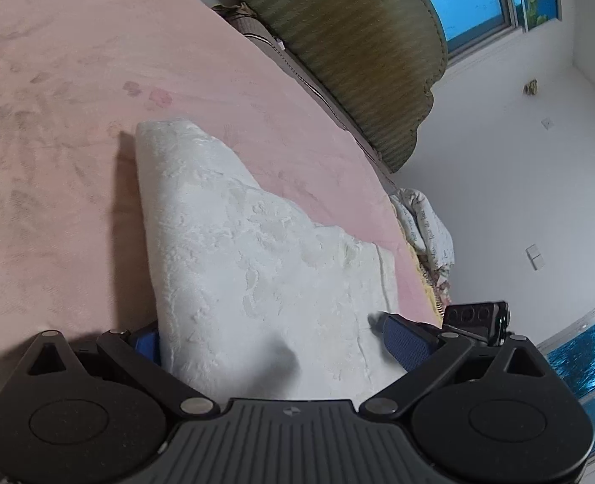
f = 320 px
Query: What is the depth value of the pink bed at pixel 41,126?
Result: Approximately 97 mm.
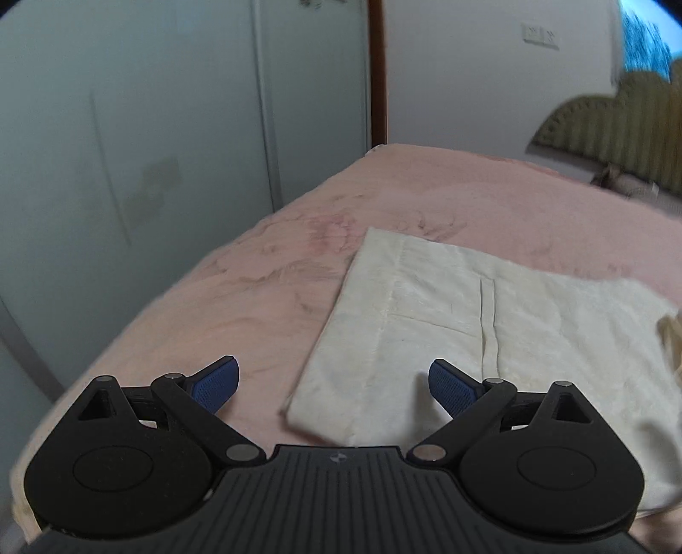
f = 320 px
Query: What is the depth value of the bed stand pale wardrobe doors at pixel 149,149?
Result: Approximately 498 mm.
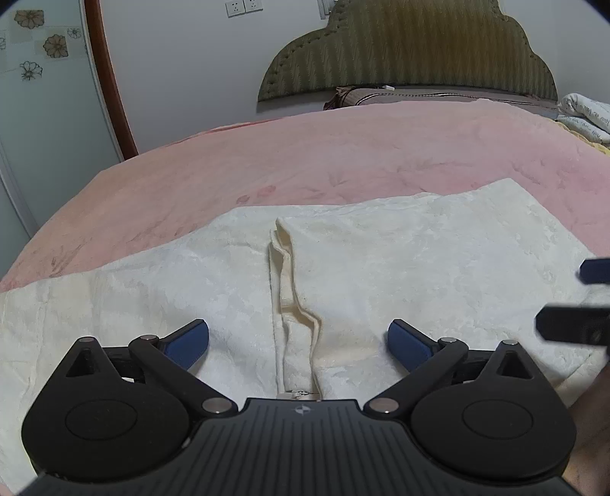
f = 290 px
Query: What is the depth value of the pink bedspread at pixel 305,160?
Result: Approximately 371 mm.
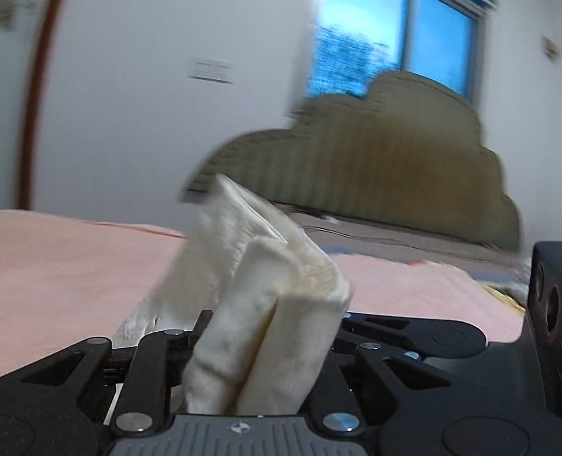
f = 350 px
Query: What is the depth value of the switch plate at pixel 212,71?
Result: Approximately 1381 mm.
